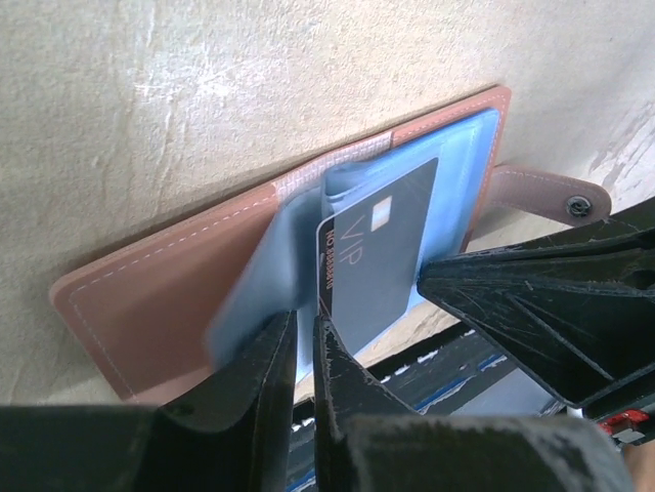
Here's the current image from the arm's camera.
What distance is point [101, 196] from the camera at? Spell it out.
Ten centimetres.

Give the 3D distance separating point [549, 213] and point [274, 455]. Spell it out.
Sixteen centimetres.

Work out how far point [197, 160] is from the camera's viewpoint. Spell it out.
Eleven centimetres.

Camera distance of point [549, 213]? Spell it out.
Nineteen centimetres.

